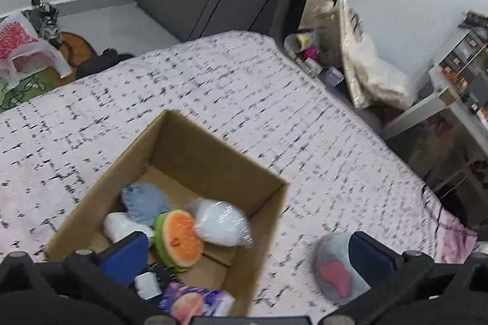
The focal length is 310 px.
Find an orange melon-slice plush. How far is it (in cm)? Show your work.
Position in the image: (181, 236)
Edges: (165, 212), (188, 269)
Span in pixels = sqrt((188 - 165)**2 + (269 - 212)**2) = 61 px
Actual span ~ 6.2 cm
Distance = focal length * actual span / span in pixels = 310 * 6.2 / 61 = 31.5 cm
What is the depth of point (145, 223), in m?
0.290
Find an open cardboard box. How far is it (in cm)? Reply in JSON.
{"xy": [207, 150], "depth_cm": 33.1}
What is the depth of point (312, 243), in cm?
41.4
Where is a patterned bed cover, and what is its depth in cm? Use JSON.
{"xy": [47, 150], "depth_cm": 30.2}
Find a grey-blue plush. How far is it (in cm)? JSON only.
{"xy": [144, 202], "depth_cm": 30.4}
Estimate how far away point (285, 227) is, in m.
0.411
